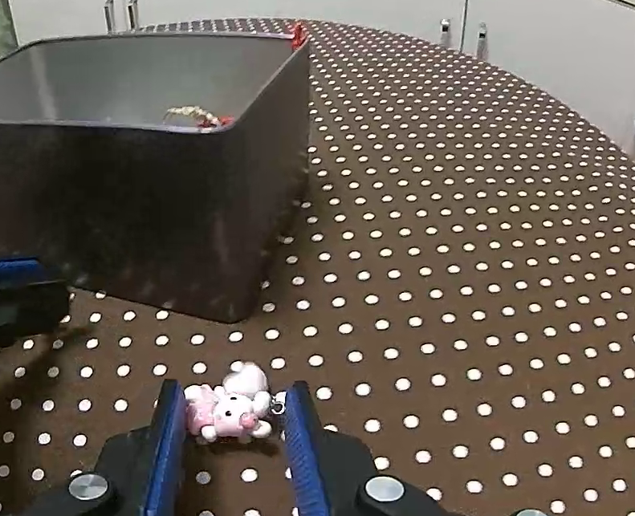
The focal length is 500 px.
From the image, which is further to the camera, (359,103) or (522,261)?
(359,103)

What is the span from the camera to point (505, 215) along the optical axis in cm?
21.1

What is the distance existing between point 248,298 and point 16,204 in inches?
3.32

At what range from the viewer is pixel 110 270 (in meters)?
0.154

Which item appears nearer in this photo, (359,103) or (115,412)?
(115,412)

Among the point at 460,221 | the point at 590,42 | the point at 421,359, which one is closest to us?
the point at 421,359

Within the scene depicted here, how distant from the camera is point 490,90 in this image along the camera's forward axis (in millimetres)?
329

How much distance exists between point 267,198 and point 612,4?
0.910m

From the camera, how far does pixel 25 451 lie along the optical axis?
0.116 m

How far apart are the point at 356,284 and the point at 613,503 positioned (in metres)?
0.114

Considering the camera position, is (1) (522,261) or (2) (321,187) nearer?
(1) (522,261)

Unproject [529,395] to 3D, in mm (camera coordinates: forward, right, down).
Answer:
(141, 67, 41)

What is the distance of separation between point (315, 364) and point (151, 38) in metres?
0.146

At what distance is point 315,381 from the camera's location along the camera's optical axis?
143 mm

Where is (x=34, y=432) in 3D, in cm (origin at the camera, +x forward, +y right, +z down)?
(12.1, -8.1, 5.1)

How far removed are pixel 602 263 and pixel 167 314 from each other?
17.6cm

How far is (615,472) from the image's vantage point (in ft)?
0.394

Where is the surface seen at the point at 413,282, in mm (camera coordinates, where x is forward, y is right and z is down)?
(177, 34, 8)

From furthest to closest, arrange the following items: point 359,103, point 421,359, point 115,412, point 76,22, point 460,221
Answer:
point 76,22 → point 359,103 → point 460,221 → point 421,359 → point 115,412

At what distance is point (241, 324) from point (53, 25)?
1.251 metres

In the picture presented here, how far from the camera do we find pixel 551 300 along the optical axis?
0.171 metres

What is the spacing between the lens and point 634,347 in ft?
0.505

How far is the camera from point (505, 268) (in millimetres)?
184
